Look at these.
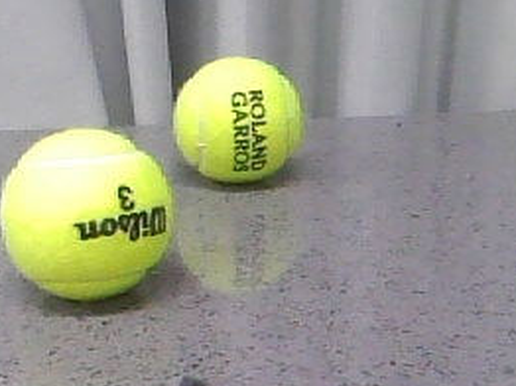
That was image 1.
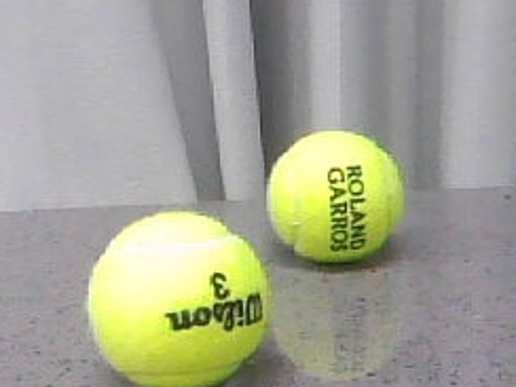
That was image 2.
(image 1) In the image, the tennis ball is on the left.
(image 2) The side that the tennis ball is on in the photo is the left.
